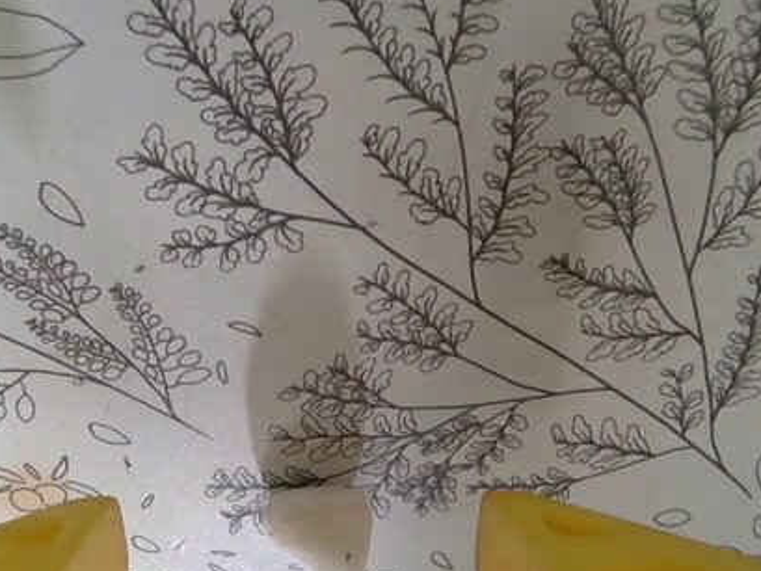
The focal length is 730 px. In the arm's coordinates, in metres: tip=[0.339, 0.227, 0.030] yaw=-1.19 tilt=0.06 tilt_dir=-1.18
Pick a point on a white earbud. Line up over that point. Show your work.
White earbud: pixel (319, 523)
Where the gripper would land: (293, 437)
Gap right in the image ≈ 0.003 m
Gap up in the image ≈ -0.014 m
Image right, in the arm's axes = (cos(yaw), sin(yaw)) = (cos(-1.19), sin(-1.19)) = (0.372, -0.928)
Image up, in the arm's axes = (-sin(yaw), cos(yaw)) = (0.928, 0.372)
Move = gap right × image right + gap up × image up = 0.003 × (0.372, -0.928) + (-0.014) × (0.928, 0.372) = (-0.012, -0.008) m
New position = tip + move = (0.339, 0.227) + (-0.012, -0.008) = (0.327, 0.219) m
Distance to move = √((-0.012)² + (-0.008)²) = 0.014 m
Lined up to begin with (within 0.02 m)? 0.014 < 0.02, so yes
